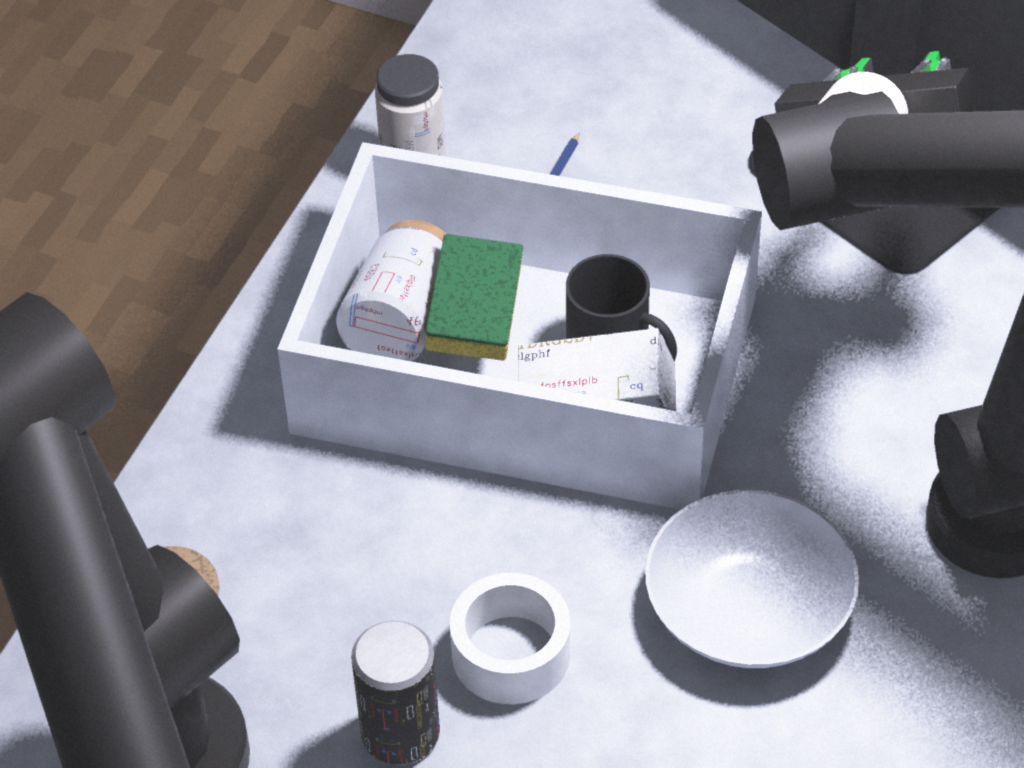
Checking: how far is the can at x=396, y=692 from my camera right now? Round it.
approximately 2.0m
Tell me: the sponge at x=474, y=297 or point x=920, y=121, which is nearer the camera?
point x=920, y=121
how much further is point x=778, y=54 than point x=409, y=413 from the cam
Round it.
approximately 0.4m
